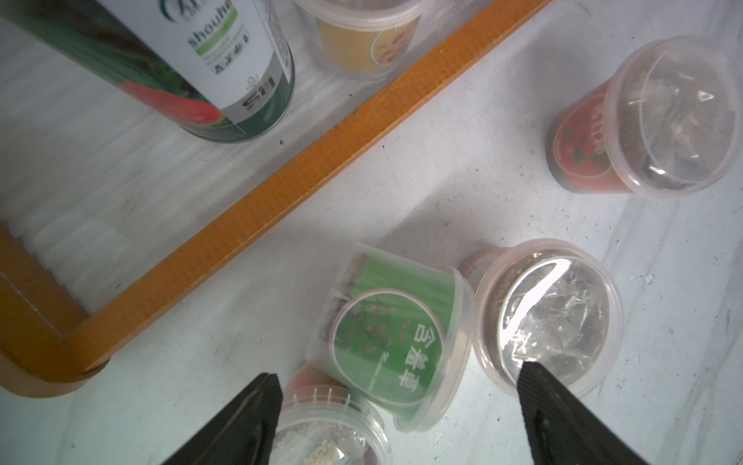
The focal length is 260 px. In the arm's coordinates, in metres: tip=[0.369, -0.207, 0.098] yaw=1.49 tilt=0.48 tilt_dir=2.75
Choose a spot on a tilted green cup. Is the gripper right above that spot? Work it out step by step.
Tilted green cup: pixel (386, 334)
Spot straight below the gripper: (374, 358)
Gap right in the image ≈ 0.005 m
Gap up in the image ≈ 0.009 m
Image right, in the arm's axes = (cos(yaw), sin(yaw)) = (cos(1.49), sin(1.49)) = (0.081, 0.997)
Image up, in the arm's axes = (-sin(yaw), cos(yaw)) = (-0.997, 0.081)
Move = gap right × image right + gap up × image up = 0.005 × (0.081, 0.997) + 0.009 × (-0.997, 0.081) = (-0.009, 0.006) m
New position = tip + move = (0.369, -0.207) + (-0.009, 0.006) = (0.360, -0.201) m
Length of the move = √((-0.009)² + 0.006²) = 0.011 m
Lined up (within 0.02 m)? 0.011 < 0.02, so yes
